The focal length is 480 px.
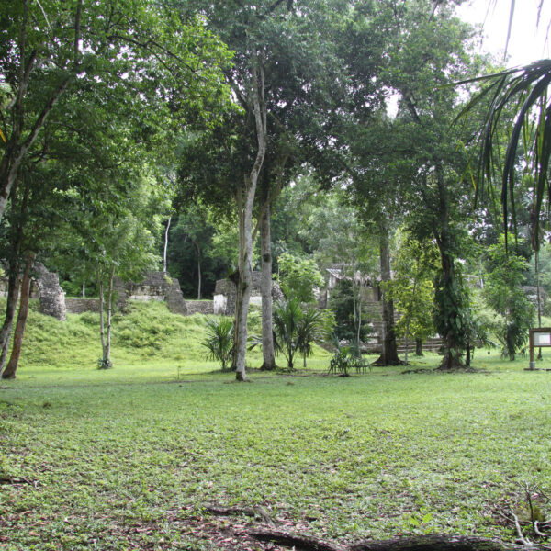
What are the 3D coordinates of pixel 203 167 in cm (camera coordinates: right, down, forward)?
(-172, -257, 1148)

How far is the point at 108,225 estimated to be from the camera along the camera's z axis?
42.1 feet

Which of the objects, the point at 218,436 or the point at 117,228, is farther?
the point at 117,228

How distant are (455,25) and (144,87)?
816cm

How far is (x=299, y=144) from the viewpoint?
11906 millimetres

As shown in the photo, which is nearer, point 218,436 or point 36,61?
point 218,436

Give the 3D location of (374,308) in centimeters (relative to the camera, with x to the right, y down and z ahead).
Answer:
(482, 159, 2355)

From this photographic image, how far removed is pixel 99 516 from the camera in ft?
7.93

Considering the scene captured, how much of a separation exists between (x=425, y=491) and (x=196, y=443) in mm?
1938

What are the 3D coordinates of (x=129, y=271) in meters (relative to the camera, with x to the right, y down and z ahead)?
(-4.31, -0.12, 14.27)

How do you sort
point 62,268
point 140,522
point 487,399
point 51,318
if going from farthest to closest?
point 51,318 > point 62,268 > point 487,399 > point 140,522

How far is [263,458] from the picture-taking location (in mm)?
3408

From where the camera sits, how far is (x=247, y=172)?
11.4 meters

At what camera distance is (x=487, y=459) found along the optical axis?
10.5 ft

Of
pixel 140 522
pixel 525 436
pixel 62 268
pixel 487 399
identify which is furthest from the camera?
pixel 62 268

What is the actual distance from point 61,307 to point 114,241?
20.0 feet

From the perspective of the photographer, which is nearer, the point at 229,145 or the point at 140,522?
the point at 140,522

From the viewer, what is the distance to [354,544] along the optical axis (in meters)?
2.01

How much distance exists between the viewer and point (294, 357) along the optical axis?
54.6 ft

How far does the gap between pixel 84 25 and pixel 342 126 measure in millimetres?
6664

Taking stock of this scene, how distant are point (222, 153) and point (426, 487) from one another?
9897mm

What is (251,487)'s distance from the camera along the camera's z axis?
2812 mm

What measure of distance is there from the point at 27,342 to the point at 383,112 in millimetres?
13111
